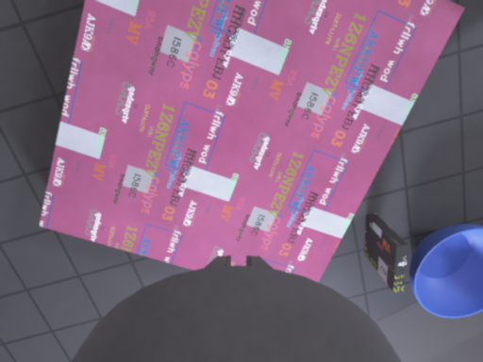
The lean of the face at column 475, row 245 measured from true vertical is 44 degrees.
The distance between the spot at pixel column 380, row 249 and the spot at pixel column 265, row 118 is 6.2 inches.
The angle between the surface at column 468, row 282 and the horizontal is 53 degrees.
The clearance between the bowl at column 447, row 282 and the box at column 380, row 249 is 0.8 inches.
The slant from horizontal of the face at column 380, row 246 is 90 degrees.
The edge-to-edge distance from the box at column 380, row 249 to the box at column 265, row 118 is 1.3 inches.
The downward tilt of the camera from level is 70 degrees.
